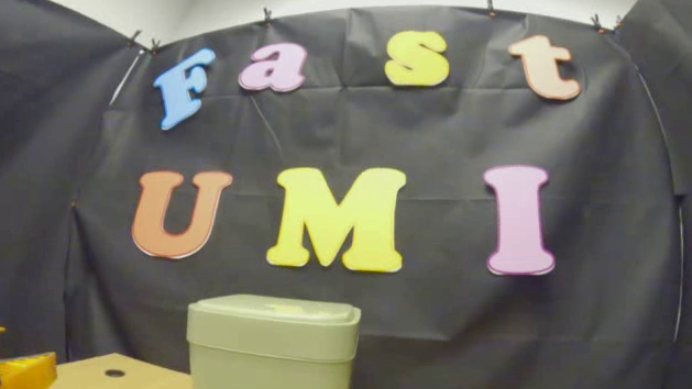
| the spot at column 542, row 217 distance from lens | 753 mm |
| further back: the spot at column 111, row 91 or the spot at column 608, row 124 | the spot at column 111, row 91 |
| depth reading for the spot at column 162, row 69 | 1198 mm |
